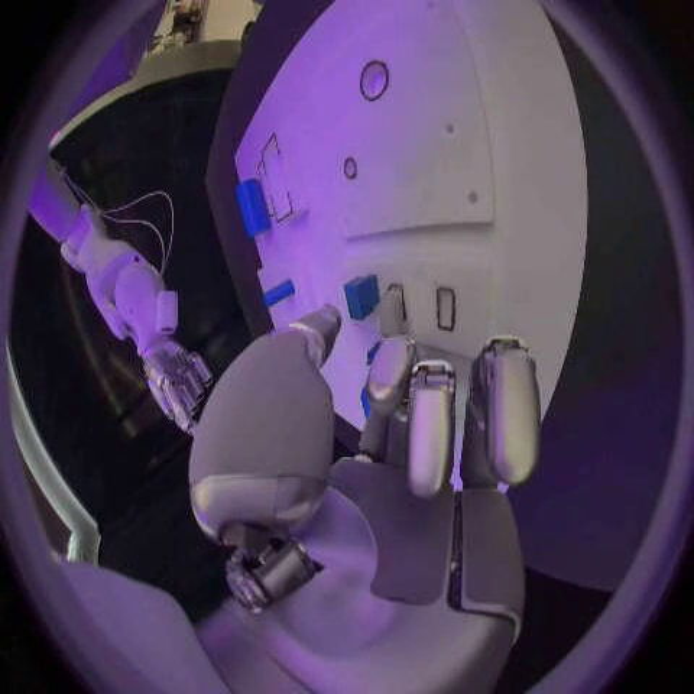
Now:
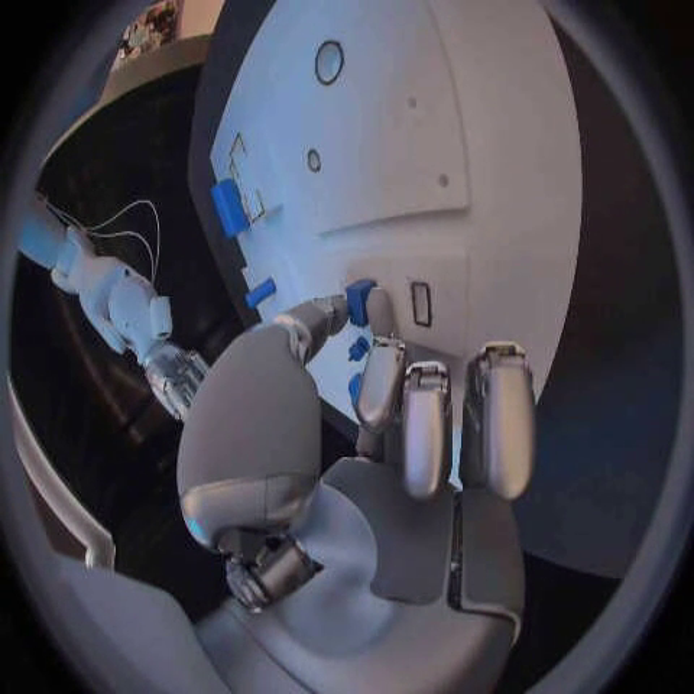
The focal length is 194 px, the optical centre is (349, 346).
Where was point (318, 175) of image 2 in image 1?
[353, 182]
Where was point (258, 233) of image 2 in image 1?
[280, 235]
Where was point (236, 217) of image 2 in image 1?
[258, 217]
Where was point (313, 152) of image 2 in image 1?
[350, 160]
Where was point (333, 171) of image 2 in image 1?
[369, 180]
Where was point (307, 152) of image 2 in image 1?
[344, 160]
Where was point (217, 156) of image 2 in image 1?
[243, 157]
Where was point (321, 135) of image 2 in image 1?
[360, 145]
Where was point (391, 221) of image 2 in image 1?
[420, 232]
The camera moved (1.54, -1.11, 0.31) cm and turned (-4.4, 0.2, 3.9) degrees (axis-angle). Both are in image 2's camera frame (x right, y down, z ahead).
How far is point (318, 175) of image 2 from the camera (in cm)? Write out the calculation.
Match in image 1: (353, 182)
Lens distortion: too large to triangulate
Depth ≈ 10.5 cm
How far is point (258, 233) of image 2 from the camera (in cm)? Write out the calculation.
Match in image 1: (280, 235)
Lens distortion: too large to triangulate
Depth ≈ 20.9 cm
